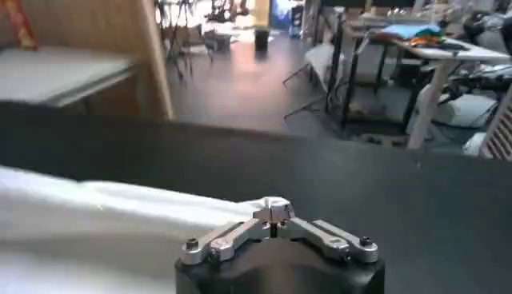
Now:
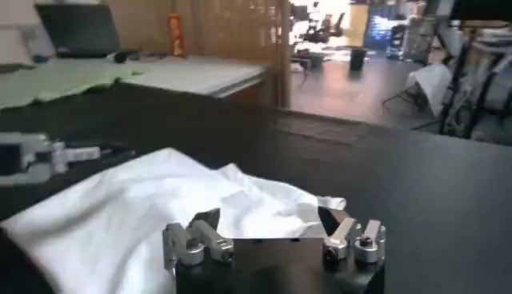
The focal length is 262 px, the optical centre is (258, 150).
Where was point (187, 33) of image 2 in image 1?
[36, 18]
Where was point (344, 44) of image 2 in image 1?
[251, 24]
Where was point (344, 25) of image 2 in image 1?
[249, 5]
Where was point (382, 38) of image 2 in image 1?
[285, 18]
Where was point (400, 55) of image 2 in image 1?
[301, 34]
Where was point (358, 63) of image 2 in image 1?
[263, 43]
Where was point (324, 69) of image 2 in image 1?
[231, 50]
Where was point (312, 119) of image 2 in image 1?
[146, 125]
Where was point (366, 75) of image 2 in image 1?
[270, 55]
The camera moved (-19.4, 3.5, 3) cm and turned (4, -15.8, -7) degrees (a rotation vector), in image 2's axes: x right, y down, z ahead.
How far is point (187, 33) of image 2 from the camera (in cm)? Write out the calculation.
Match in image 1: (36, 18)
Lens distortion: small
With the camera's turn undone = (36, 18) rotated by (-4, 15.8, 7) degrees = (156, 41)
Disparity in x = 156 - 187 = -31 px
Pixels from centre = 156 - 258 = -102 px
Depth = (focal length * move right - pixels from centre * move ahead) / disparity = (262 * (-19.4) - (-102) * 3) / (-31) = (-5082.8 - (-306)) / (-31) = -4776.8 / (-31) = 154.1 cm
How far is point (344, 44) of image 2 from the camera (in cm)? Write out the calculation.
Match in image 1: (251, 24)
Lens distortion: small
With the camera's turn undone = (251, 24) rotated by (-4, 15.8, 7) degrees = (338, 46)
Disparity in x = 338 - 344 = -6 px, too small to triangulate
Estimated depth ~ 605.2 cm
